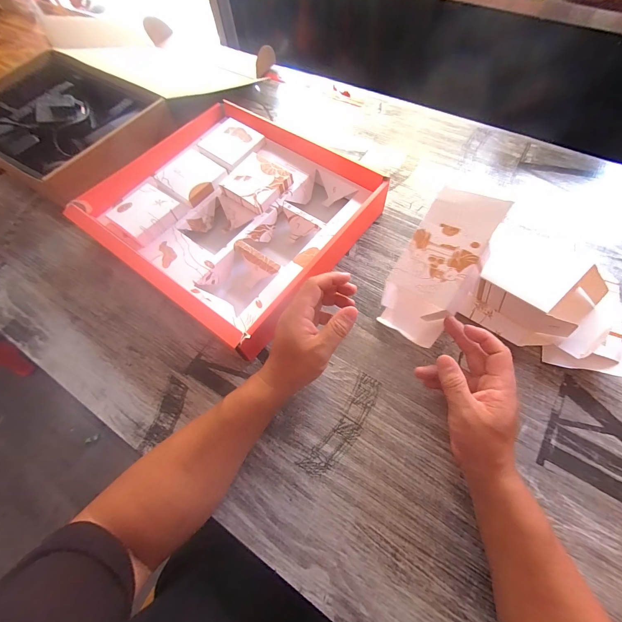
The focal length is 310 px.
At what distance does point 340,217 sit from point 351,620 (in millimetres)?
476

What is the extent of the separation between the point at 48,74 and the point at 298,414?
3.081 feet

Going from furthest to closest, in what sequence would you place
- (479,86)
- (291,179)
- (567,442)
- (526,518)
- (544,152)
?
(479,86)
(544,152)
(291,179)
(567,442)
(526,518)

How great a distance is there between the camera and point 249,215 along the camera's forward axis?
0.497 m

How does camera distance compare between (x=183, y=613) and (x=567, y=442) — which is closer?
(x=183, y=613)

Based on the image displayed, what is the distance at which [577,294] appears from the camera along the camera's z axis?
1.224 feet

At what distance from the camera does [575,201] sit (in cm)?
49.7

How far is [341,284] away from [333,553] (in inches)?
11.26

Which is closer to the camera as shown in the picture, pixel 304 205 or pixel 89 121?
pixel 304 205

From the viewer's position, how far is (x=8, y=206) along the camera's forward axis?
0.607 metres

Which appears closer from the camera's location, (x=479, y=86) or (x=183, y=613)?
(x=183, y=613)

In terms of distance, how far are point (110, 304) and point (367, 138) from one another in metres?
0.561

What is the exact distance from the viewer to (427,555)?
31.8 centimetres

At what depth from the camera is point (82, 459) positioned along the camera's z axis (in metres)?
1.108

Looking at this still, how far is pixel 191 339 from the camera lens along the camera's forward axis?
0.446 metres

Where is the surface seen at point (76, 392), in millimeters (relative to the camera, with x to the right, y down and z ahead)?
(-314, 109, 422)

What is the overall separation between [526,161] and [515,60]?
47.0 cm

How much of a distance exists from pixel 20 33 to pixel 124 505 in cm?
139.7

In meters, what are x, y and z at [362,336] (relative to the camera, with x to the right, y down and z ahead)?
(0.072, 0.035, 0.427)

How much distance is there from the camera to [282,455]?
370 mm

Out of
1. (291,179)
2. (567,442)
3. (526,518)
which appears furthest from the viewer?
(291,179)

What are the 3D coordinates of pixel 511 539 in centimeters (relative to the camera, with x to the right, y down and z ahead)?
(17.8, 20.2, 27.1)

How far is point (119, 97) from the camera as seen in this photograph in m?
0.608
